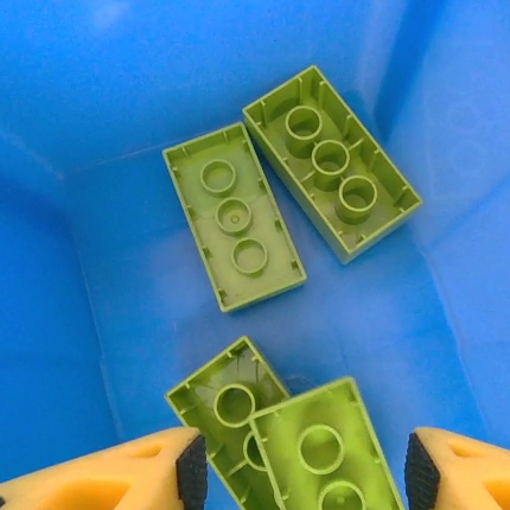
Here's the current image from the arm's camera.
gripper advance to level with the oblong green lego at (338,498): 1.9 centimeters
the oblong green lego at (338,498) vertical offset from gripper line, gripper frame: down by 3.9 centimeters
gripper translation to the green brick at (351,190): right by 1.6 centimeters, up by 2.8 centimeters, forward by 9.1 centimeters
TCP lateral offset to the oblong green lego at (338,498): right by 0.9 centimeters
